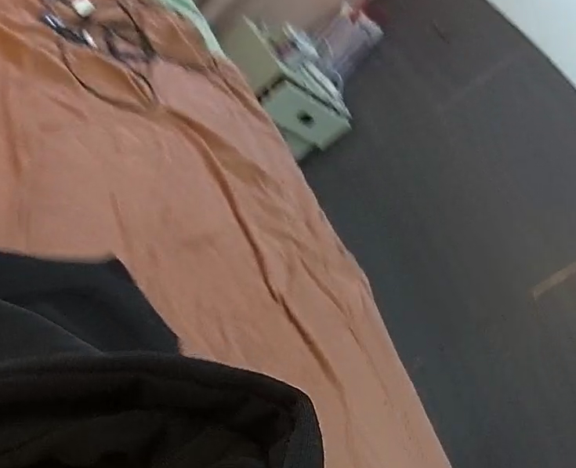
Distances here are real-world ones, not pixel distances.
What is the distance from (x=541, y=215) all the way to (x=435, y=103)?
53.0cm

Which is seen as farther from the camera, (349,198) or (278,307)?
(349,198)

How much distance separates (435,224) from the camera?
1.501 meters

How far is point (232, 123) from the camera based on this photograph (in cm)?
80.5

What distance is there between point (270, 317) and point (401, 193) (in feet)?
3.775

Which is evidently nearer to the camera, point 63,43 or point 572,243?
point 63,43

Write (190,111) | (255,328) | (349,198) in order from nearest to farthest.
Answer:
(255,328)
(190,111)
(349,198)

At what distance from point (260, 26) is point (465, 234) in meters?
1.006

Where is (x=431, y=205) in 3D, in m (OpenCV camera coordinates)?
(0.460, -0.106, 1.524)

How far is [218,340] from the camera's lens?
448 millimetres

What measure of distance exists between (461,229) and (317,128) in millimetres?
597

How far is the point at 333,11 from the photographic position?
1.709 meters

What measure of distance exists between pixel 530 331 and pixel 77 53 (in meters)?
1.295

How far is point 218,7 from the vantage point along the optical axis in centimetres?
153.9

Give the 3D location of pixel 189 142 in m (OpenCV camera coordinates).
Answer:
(-0.136, -0.134, 0.670)

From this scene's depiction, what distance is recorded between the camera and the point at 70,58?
58.8 centimetres

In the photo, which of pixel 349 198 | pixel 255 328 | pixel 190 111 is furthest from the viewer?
pixel 349 198

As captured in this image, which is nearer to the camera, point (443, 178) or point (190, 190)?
point (190, 190)

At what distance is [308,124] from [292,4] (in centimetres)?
47.4

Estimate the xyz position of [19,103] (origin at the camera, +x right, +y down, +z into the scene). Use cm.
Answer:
(-29.0, -16.5, 47.1)

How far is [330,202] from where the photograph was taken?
1.744 meters

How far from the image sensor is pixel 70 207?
435mm

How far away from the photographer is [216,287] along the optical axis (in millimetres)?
507
